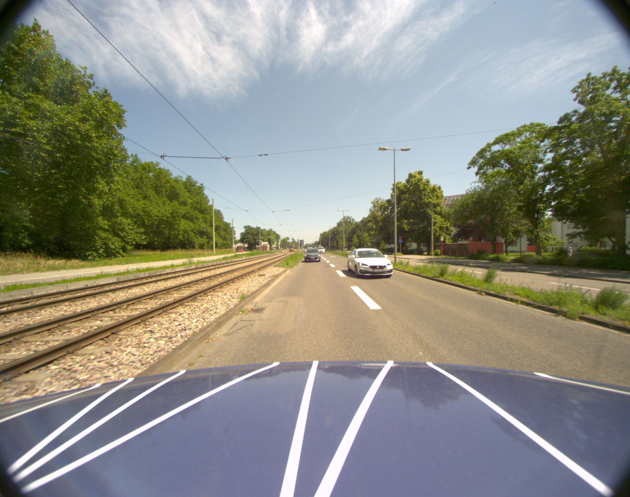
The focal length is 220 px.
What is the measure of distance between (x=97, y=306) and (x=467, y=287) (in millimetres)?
11337

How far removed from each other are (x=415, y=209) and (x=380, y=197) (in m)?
29.0

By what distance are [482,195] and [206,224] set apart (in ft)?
207

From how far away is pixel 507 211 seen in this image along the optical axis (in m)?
23.2

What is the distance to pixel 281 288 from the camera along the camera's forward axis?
363 inches

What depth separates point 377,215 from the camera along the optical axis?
6831 centimetres

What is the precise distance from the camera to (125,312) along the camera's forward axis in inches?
217

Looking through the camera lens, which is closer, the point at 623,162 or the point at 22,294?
the point at 22,294

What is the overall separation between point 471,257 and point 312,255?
1865 centimetres

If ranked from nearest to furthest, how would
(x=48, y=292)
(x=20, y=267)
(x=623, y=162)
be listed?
(x=48, y=292), (x=20, y=267), (x=623, y=162)

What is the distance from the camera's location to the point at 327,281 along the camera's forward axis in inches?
419

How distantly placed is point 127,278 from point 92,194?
13941 millimetres

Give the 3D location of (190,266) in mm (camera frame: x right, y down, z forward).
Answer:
(-9236, 1169, 16206)

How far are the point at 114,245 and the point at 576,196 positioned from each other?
41.7 meters

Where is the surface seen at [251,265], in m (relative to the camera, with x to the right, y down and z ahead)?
(-5.50, 1.25, 18.95)

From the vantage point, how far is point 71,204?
19.6 metres

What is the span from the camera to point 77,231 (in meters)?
18.7

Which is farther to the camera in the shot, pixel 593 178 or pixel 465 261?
pixel 465 261

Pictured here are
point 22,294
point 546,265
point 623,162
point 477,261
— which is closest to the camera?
point 22,294

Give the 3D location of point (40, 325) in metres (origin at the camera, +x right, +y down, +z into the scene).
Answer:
(-5.61, 1.52, 4.50)

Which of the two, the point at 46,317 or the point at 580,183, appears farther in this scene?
the point at 580,183

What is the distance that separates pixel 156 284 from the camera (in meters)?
9.23

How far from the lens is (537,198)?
62.5ft
